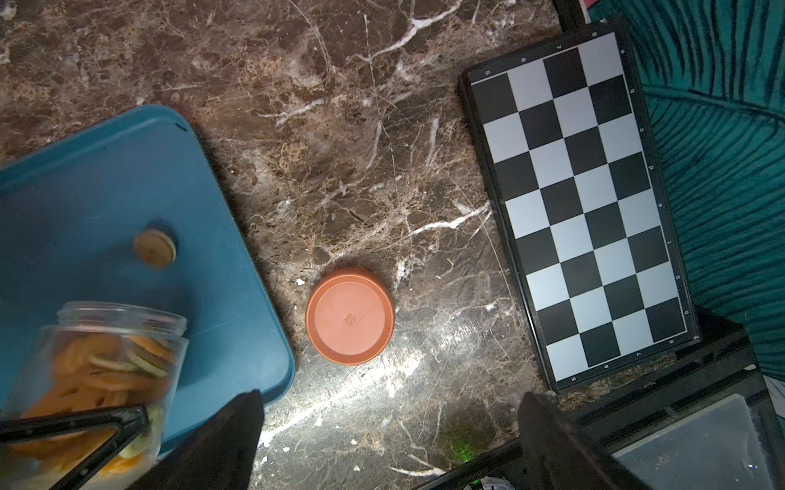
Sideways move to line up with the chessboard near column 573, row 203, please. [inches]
right: 6.2 in

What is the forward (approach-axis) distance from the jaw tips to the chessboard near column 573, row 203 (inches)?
6.6 in

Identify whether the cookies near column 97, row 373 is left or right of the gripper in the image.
left

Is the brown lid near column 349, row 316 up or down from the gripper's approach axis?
down

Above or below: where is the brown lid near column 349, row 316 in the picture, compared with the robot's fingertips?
above

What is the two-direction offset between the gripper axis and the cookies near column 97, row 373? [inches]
left: 7.3 in / down: 2.1 in

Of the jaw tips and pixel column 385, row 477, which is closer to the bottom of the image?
pixel column 385, row 477

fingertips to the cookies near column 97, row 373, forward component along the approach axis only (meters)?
0.059 m

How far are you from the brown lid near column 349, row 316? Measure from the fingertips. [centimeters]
15.6 cm

